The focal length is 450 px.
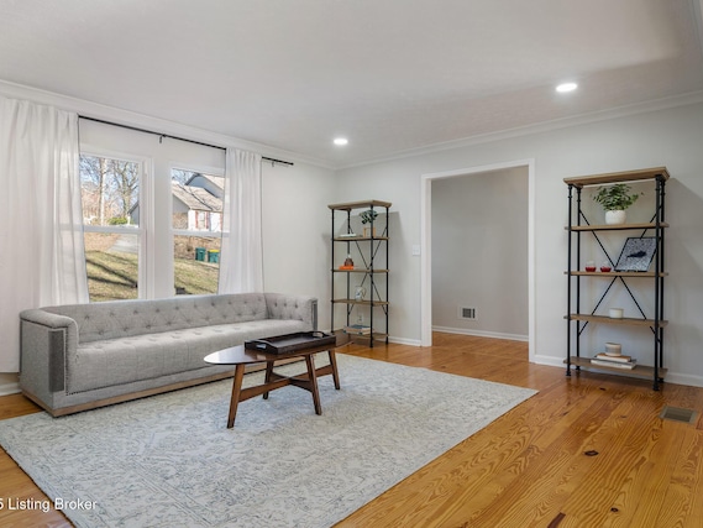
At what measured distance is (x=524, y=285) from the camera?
6.27 meters

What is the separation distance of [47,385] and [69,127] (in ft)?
7.34

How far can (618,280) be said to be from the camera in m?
4.27

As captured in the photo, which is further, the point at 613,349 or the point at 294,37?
the point at 613,349

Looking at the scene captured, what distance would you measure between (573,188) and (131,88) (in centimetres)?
423

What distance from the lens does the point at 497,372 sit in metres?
4.43

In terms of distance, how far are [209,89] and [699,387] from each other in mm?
4897

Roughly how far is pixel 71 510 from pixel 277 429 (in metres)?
1.21

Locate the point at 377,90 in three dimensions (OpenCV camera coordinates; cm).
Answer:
(22, -147, 380)

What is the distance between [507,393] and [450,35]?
274 centimetres

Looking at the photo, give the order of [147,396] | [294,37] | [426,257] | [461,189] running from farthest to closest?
1. [461,189]
2. [426,257]
3. [147,396]
4. [294,37]

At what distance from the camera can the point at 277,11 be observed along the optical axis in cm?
257

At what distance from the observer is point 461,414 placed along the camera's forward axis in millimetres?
3215

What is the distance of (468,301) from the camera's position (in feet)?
22.5

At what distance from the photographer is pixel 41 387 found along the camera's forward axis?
10.7ft

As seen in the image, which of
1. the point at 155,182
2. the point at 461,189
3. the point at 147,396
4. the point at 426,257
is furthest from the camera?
the point at 461,189

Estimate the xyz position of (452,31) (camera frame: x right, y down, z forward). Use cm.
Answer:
(64, -146, 281)

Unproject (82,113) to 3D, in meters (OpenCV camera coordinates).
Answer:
(-2.45, -1.37, 4.08)

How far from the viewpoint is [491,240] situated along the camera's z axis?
6604mm

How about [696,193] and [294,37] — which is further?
[696,193]

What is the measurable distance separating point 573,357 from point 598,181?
66.4 inches

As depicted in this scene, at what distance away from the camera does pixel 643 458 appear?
2.53 metres

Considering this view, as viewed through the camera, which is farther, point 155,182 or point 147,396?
point 155,182
